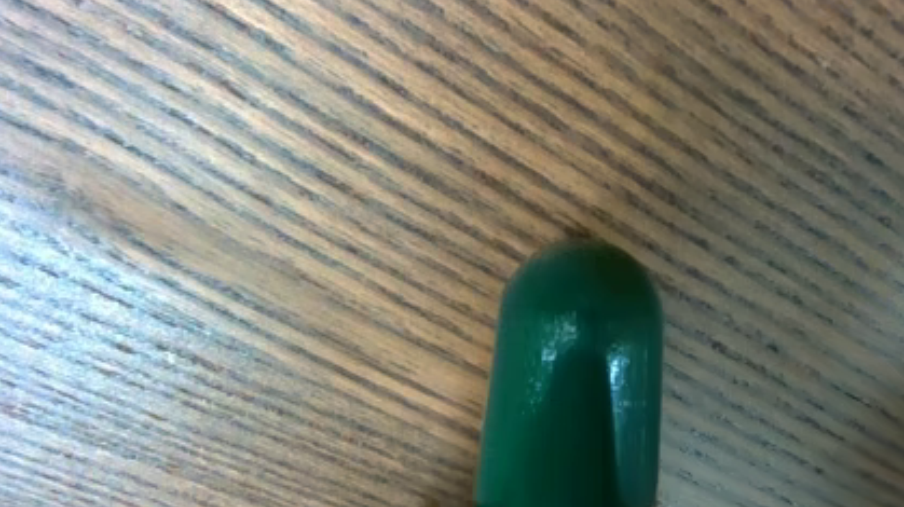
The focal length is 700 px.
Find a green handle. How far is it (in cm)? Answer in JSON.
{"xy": [572, 417], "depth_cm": 6.9}
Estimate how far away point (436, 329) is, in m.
0.082
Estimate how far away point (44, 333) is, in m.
0.081
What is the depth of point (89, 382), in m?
0.084
